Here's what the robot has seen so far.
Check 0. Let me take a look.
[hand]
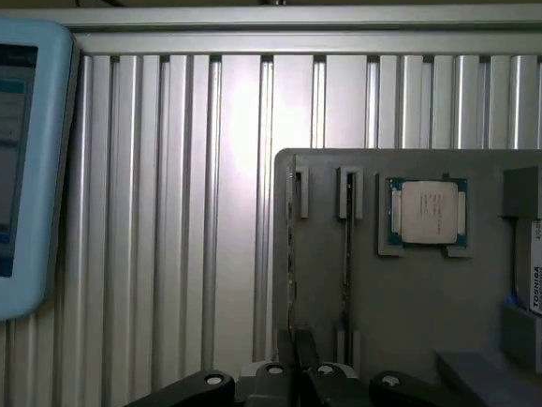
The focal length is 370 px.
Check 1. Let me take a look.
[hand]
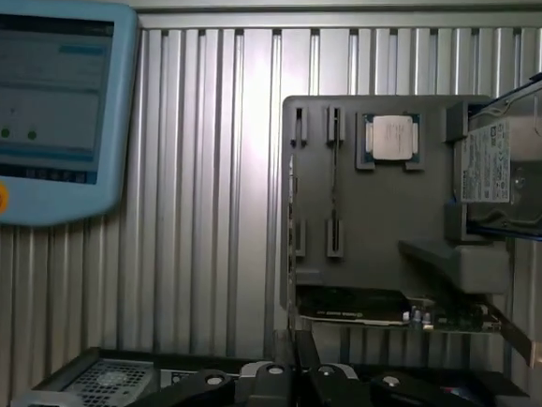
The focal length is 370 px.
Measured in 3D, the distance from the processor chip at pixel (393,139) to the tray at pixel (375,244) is 105 mm.
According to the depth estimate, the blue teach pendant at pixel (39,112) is 361 mm from the camera.
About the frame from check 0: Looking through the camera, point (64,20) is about 284 mm away.
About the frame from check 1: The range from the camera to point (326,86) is 380 mm.
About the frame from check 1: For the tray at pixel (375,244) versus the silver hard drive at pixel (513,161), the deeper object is the tray.
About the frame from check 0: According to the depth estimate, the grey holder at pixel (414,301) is 265 mm from the camera.
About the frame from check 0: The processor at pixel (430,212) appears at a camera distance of 252 mm.
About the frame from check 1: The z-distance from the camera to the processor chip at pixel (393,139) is 355 mm.
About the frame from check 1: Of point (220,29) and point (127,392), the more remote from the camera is point (220,29).
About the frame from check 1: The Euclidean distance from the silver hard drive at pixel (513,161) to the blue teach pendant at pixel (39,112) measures 421 mm.
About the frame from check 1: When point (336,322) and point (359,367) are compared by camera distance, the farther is point (359,367).
